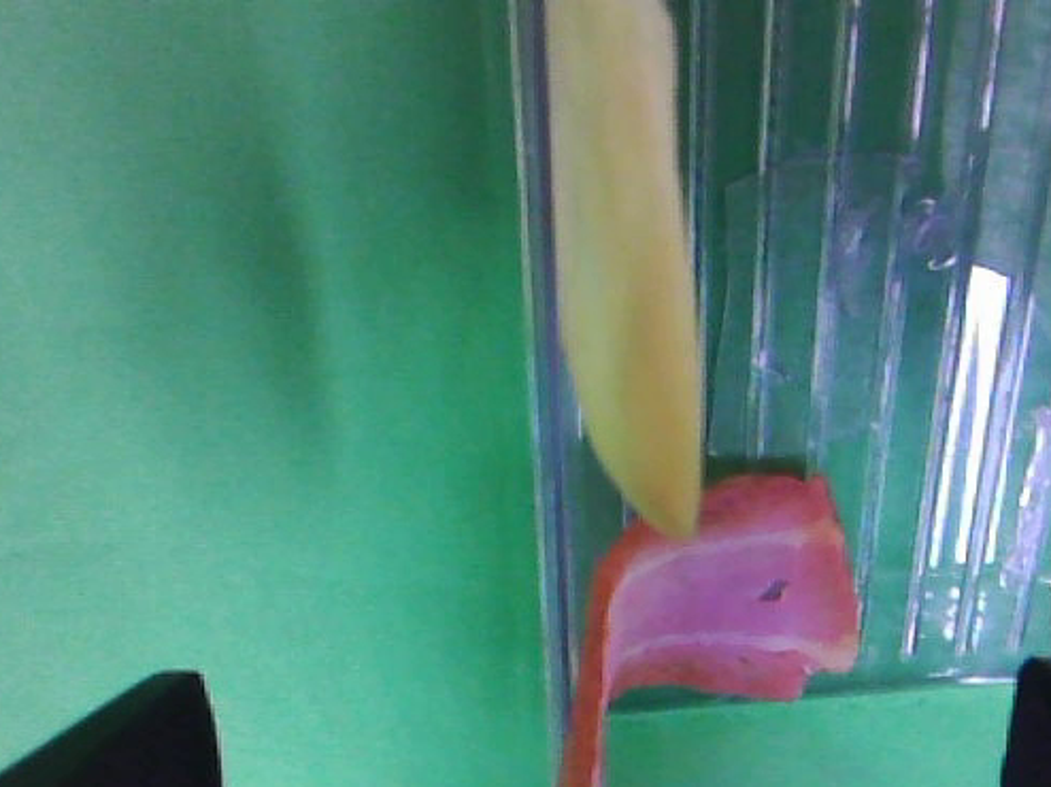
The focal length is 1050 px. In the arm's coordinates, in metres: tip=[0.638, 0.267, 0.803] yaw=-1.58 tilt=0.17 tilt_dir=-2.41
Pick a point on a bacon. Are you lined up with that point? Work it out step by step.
Bacon: at (739, 611)
Going straight down, the gripper lands at: (559, 460)
Gap right in the image ≈ 0.033 m
Gap up in the image ≈ -0.032 m
Image right, in the arm's axes = (cos(yaw), sin(yaw)) = (cos(-1.58), sin(-1.58)) = (-0.009, -1.000)
Image up, in the arm's axes = (-sin(yaw), cos(yaw)) = (1.000, -0.009)
Move = gap right · image right + gap up · image up = 0.033 · (-0.009, -1.000) + (-0.032) · (1.000, -0.009) = (-0.032, -0.033) m
Goal = tip + move = (0.638, 0.267) + (-0.032, -0.033) = (0.606, 0.234) m
Distance to move = √((-0.032)² + (-0.033)²) = 0.046 m
Lined up (within 0.02 m)? 0.046 ≥ 0.02, so no
